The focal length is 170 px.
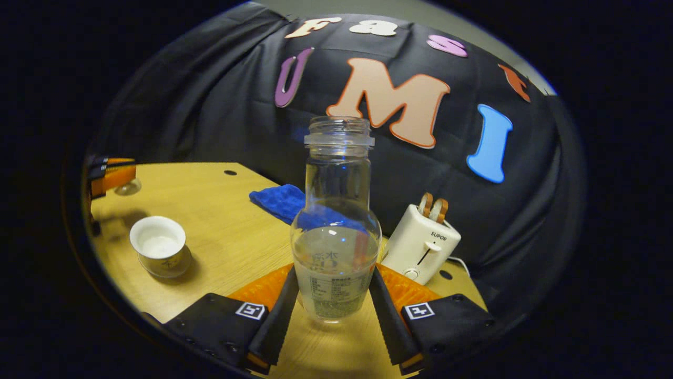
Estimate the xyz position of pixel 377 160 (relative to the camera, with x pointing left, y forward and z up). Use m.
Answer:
(-0.129, 0.523, 0.121)

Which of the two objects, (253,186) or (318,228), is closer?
(318,228)

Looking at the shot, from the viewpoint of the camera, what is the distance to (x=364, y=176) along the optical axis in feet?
0.311

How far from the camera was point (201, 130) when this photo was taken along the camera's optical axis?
613 millimetres

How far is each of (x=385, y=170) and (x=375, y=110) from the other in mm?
229

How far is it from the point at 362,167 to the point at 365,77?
1.949 feet

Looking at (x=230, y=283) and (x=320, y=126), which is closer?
(x=320, y=126)

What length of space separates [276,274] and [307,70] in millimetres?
768

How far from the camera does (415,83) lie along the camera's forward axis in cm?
41.3

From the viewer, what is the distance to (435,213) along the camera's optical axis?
1.244ft

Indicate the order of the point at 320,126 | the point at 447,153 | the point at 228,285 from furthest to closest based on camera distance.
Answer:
the point at 447,153, the point at 228,285, the point at 320,126

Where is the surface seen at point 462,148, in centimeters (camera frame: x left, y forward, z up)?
(-40.8, 41.5, 16.8)

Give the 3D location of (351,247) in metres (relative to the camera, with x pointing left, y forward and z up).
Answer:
(-0.008, 0.091, -0.034)

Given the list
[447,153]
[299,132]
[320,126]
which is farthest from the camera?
[299,132]

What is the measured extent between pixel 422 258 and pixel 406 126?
0.432 m

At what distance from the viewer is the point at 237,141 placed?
0.710 metres

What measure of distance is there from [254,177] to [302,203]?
1.068ft

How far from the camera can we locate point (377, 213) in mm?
560

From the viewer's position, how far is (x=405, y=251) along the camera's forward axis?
30.6 cm

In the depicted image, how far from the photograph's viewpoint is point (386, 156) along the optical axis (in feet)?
1.675

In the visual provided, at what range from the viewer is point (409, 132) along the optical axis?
467 millimetres

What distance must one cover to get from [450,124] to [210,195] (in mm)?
789

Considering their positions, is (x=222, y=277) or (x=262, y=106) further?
(x=262, y=106)
